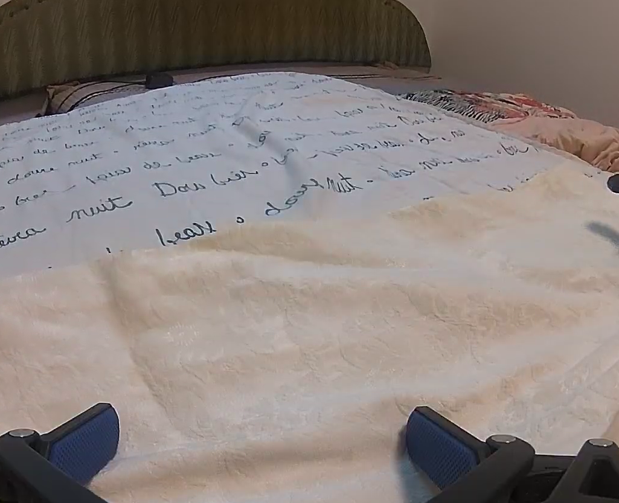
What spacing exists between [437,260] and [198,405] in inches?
6.15

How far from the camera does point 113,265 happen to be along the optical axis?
20.2 cm

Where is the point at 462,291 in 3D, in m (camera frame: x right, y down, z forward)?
(0.076, 0.018, 0.215)

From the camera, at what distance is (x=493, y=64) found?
1841mm

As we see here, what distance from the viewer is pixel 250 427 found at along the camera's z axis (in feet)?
0.44

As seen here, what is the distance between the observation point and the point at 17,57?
3.374ft

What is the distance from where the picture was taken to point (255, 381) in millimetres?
151

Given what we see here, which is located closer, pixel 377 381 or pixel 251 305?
pixel 377 381

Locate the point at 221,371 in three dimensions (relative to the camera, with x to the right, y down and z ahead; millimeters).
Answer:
(-31, 42, 154)

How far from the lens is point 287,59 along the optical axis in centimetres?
160.4

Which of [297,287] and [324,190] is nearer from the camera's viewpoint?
[297,287]

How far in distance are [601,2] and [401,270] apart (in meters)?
1.93

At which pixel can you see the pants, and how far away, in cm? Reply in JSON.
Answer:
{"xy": [274, 323], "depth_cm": 17.8}

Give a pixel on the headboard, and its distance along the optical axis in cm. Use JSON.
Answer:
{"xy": [183, 14], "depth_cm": 129.5}

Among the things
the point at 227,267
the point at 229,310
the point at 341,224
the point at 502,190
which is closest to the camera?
the point at 229,310

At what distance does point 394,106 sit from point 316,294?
1.697 ft

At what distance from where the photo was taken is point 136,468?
11.5 centimetres

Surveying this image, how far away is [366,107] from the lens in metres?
0.61

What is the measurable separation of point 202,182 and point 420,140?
26.0 centimetres
